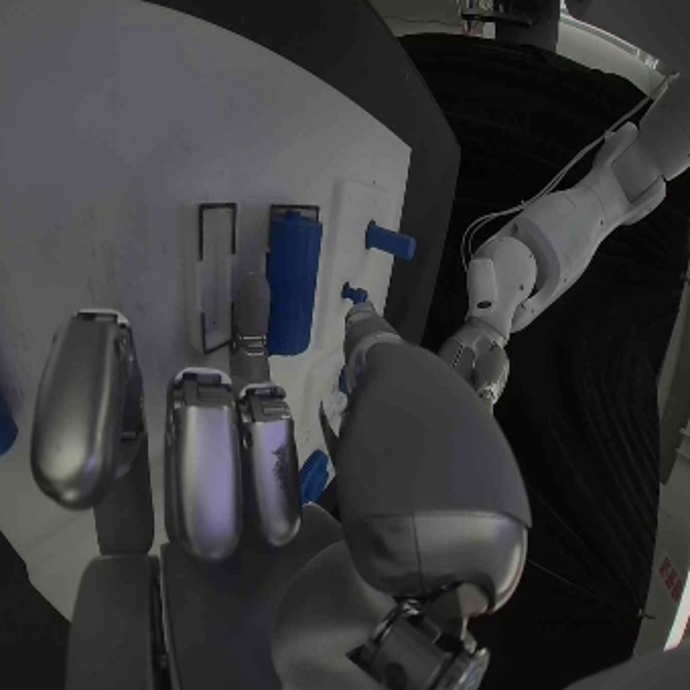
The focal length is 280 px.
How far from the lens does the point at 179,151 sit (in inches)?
3.44

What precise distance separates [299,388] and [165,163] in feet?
0.558

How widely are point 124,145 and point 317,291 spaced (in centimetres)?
15.4

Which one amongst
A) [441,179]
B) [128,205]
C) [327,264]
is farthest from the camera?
[441,179]

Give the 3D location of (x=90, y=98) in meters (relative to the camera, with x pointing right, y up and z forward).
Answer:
(-0.082, 0.069, 0.051)

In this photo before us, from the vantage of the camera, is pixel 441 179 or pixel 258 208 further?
pixel 441 179

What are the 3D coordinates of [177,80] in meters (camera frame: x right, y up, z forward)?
(-0.063, 0.086, 0.076)

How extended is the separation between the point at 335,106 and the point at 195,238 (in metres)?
0.129

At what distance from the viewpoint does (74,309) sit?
67mm

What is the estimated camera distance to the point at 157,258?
0.093 meters

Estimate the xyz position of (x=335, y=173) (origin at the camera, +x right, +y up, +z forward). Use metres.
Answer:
(-0.004, 0.099, 0.183)

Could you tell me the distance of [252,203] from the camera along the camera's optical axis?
115mm

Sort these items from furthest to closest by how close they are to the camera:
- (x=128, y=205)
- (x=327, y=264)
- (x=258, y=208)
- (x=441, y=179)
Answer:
(x=441, y=179) → (x=327, y=264) → (x=258, y=208) → (x=128, y=205)

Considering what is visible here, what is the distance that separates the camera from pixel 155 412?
110 mm

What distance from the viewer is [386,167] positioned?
25.4cm

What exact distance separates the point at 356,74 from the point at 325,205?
94mm

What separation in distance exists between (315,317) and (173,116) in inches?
5.97

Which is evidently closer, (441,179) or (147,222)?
(147,222)

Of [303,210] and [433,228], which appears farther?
[433,228]

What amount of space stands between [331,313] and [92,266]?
17.9 centimetres

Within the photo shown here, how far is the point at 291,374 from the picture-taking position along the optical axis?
20.9 centimetres

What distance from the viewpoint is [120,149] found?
0.219 ft

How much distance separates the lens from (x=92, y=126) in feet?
0.180
